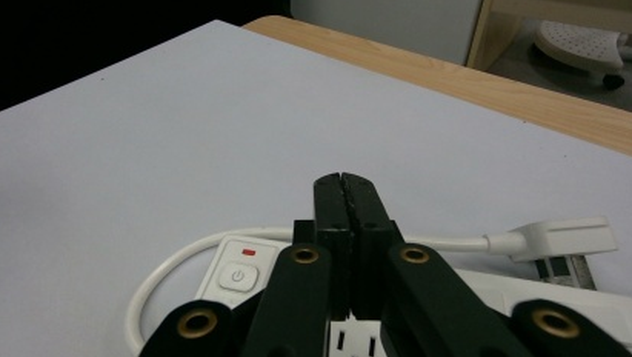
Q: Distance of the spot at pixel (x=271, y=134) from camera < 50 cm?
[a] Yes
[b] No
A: [a]
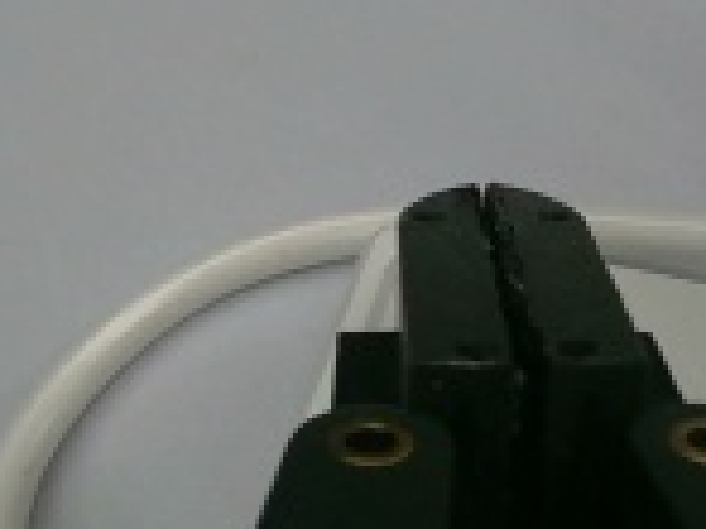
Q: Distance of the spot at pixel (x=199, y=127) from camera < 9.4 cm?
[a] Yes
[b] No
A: [b]
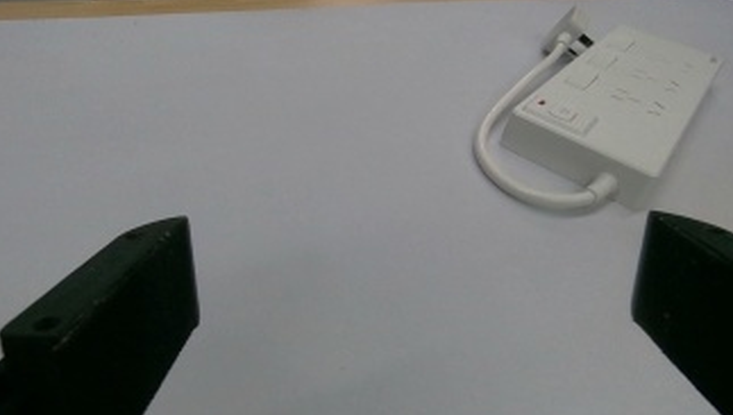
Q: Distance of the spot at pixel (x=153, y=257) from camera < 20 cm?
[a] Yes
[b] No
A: [a]
